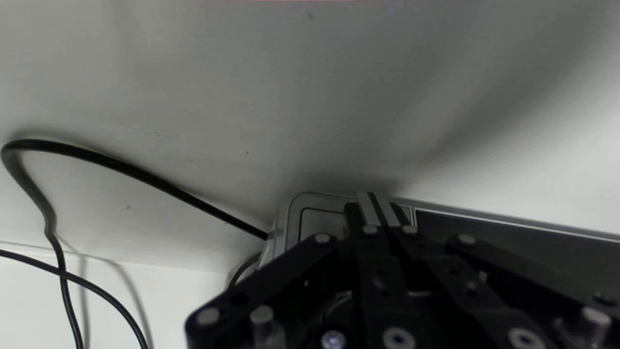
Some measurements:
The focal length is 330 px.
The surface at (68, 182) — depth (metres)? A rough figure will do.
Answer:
Roughly 0.24 m.
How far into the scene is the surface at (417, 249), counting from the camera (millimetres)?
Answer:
Roughly 116 mm.
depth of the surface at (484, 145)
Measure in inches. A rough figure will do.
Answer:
Roughly 7 in.
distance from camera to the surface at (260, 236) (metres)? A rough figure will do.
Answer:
Roughly 0.28 m.
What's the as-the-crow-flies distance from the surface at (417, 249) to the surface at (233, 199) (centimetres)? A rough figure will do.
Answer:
Roughly 16 cm.
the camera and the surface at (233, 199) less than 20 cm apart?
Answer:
No.
